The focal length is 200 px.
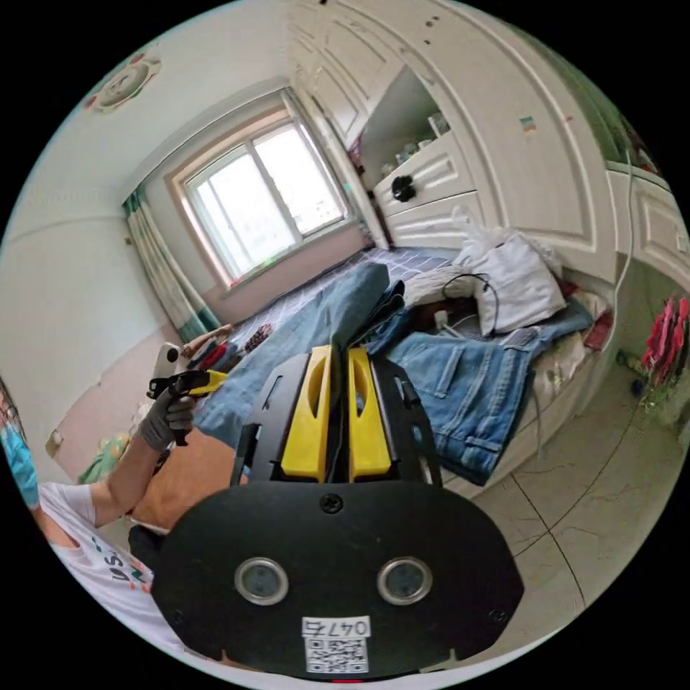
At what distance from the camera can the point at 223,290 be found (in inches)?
119.12

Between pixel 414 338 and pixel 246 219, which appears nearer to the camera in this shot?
pixel 414 338

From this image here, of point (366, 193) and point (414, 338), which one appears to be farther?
point (366, 193)

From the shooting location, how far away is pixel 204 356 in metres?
1.542

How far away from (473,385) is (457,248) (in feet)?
3.772

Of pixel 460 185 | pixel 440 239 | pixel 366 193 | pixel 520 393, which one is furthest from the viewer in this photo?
pixel 366 193

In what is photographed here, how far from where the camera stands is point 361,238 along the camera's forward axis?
9.680 ft

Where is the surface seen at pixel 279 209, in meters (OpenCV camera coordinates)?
(-1.165, -2.434, 2.840)

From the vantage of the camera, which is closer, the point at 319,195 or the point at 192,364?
the point at 192,364

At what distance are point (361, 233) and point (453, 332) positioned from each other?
2818mm

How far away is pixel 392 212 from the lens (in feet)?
5.636

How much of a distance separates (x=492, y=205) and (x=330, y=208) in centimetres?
304.9

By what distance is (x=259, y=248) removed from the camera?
10.311 ft

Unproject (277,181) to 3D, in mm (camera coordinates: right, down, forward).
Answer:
(-1184, -2894, 2592)

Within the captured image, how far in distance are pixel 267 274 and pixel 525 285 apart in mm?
3343

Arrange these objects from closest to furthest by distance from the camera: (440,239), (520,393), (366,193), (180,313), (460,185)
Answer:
(520,393) < (460,185) < (440,239) < (366,193) < (180,313)

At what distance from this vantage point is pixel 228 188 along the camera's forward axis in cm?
246.0

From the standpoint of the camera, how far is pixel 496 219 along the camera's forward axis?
70.7cm

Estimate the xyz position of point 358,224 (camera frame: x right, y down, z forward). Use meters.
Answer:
(0.165, -2.008, 2.818)

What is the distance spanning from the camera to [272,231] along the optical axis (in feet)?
9.923

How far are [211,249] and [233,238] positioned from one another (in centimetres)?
44.6

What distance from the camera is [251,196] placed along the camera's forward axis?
2.639m

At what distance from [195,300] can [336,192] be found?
2972 mm
